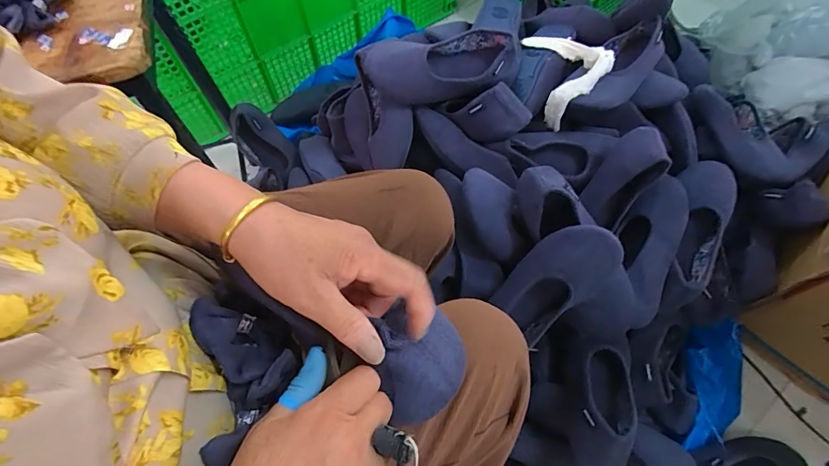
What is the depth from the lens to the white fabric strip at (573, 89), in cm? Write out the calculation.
Edge pixels: (556, 37), (556, 131)
Real size across the line of sight ≈ 16.3 cm
Size in the image = 131 − 37 = 94 px
Focal length ≈ 410 px
Distance from the camera = focal length × real size / size in the image = 410 × 16.3 / 94 = 71.1 cm
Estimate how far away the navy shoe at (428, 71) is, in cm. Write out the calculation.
Edge pixels: (359, 76), (519, 56)
Real size across the line of sight ≈ 25.8 cm
Size in the image = √((519 − 359)² + (76 − 56)²) = 161 px
Distance from the camera = focal length × real size / size in the image = 410 × 25.8 / 161 = 65.7 cm
